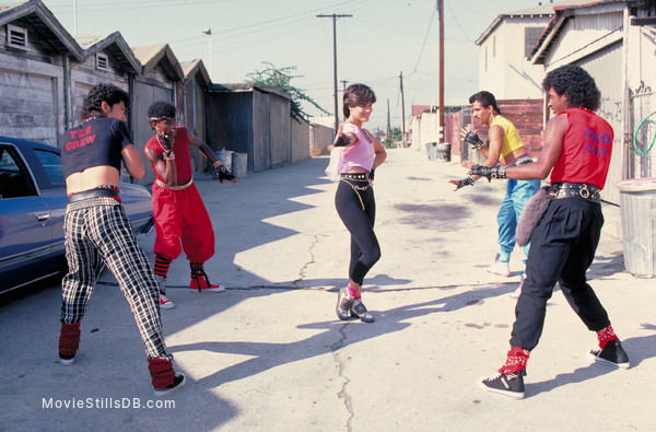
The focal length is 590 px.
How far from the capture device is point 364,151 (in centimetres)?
467

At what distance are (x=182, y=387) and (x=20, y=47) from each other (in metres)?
8.62

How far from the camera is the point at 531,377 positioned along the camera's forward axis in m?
3.57

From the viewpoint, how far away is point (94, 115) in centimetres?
366

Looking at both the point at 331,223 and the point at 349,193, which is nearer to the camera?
the point at 349,193

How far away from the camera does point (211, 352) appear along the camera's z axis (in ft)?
13.4

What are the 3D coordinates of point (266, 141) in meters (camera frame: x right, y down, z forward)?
(-2.48, -2.99, 23.86)

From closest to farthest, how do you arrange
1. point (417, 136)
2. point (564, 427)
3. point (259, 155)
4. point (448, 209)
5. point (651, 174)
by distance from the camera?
point (564, 427) → point (651, 174) → point (448, 209) → point (259, 155) → point (417, 136)

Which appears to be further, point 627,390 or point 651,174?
point 651,174

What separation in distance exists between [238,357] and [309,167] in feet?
72.3

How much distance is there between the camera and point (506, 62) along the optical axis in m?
27.7

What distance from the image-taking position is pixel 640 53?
8703mm

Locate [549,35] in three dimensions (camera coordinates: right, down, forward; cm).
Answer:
(499, -407, 1339)

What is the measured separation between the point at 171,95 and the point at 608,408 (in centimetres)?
1622

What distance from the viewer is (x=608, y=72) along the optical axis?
9.93 m

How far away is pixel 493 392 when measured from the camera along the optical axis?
3.35 metres

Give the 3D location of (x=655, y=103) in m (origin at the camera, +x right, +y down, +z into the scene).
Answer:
(4.64, -1.60, 8.41)

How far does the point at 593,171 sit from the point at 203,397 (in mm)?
2569

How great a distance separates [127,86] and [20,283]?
412 inches

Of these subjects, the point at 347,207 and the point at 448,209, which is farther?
the point at 448,209

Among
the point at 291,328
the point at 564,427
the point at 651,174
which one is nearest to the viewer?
the point at 564,427

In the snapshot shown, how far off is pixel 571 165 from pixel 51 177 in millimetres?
4407

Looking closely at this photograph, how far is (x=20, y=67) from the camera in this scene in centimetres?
995
